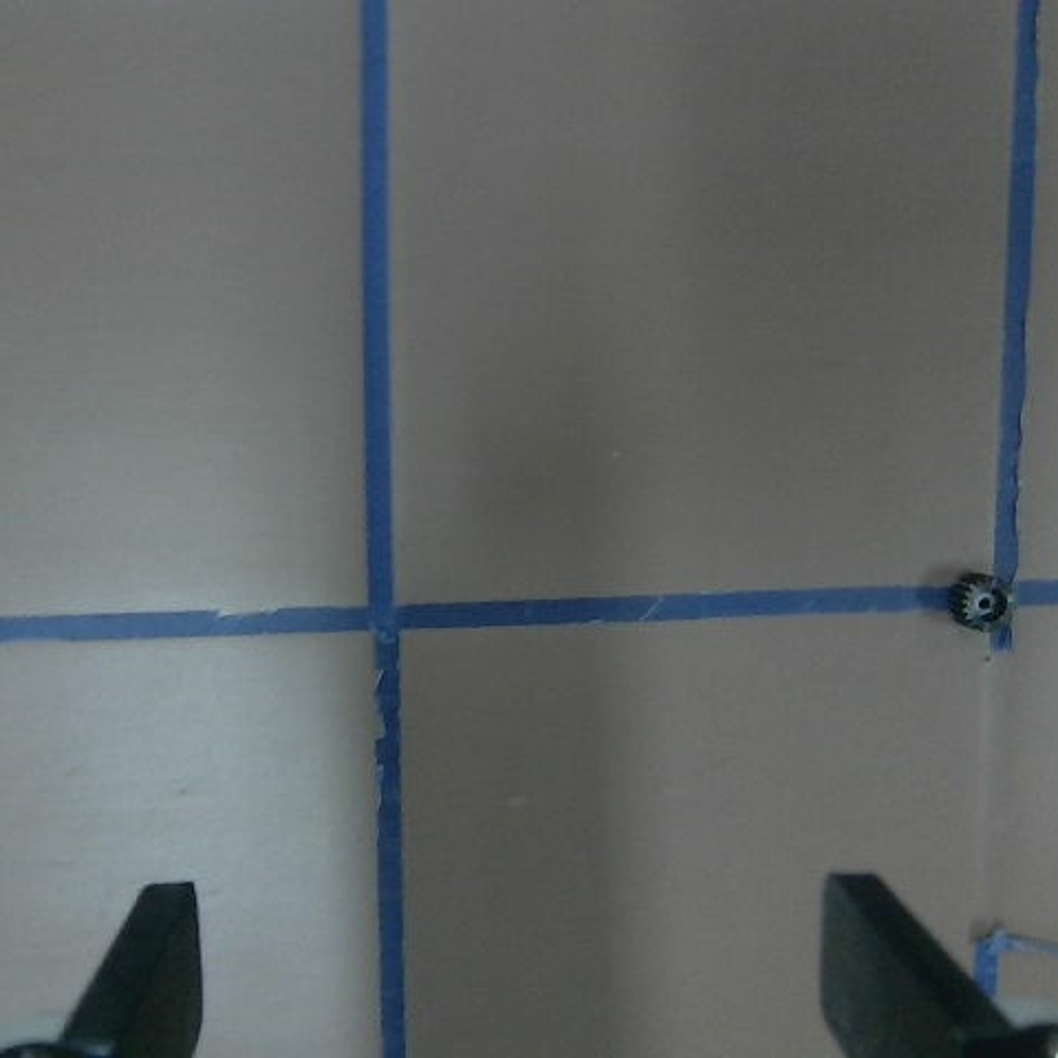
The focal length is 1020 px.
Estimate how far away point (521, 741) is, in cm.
40.0
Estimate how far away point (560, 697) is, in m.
0.399
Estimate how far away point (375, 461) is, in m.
0.387
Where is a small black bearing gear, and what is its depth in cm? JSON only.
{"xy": [979, 596], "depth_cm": 39.4}
